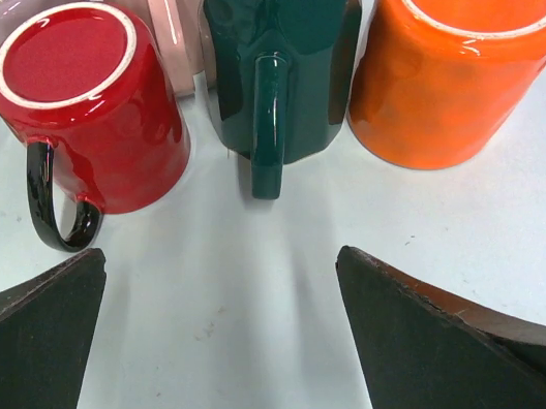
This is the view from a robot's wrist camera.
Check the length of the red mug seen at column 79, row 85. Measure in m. 0.112 metres
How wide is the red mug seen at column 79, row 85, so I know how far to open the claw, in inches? 3.0 inches
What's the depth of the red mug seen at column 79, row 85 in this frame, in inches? 7.0 inches
